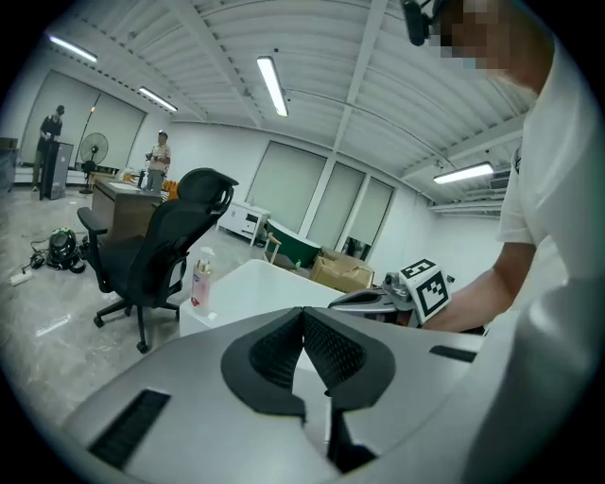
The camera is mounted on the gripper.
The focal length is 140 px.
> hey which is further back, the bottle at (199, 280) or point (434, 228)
point (434, 228)
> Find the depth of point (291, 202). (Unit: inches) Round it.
about 133 inches
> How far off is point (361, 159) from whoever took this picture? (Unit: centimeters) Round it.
about 286 centimeters
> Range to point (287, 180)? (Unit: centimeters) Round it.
about 331 centimeters
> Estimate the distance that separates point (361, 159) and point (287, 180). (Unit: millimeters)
about 1796 millimeters
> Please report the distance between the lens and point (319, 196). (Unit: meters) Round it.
about 3.26 meters
